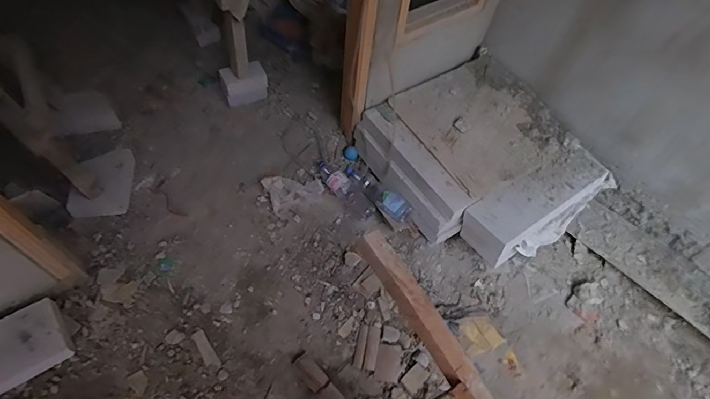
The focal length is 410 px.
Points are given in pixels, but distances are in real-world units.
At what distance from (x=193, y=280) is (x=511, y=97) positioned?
1.538m

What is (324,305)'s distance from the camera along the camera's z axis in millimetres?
1531

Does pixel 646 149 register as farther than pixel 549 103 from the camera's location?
No

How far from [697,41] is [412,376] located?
1430mm

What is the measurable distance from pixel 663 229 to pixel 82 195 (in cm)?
229.9

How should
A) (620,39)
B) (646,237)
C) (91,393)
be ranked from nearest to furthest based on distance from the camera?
(91,393), (620,39), (646,237)

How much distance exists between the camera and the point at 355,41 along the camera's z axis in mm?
1508

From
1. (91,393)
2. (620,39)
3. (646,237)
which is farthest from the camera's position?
(646,237)

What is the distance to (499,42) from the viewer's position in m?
1.892

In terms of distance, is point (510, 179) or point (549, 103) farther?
point (549, 103)

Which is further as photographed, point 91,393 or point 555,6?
point 555,6

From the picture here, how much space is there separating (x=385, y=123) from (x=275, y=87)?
67.8 centimetres

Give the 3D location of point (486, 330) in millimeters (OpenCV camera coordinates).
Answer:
(478, 474, 1497)

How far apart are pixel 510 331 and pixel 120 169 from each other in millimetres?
1633

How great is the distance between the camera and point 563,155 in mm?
1683

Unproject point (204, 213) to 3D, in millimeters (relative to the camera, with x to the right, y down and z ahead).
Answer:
(-632, 59, 1725)

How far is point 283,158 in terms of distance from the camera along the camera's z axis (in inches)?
74.02

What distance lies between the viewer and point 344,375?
4.564 ft

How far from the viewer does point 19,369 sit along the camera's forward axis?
4.141 feet

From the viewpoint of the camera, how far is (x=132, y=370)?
1353 mm

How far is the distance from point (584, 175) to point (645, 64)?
0.436m

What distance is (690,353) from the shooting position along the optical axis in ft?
4.924

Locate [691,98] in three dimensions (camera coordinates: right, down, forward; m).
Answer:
(1.141, -0.343, 1.397)
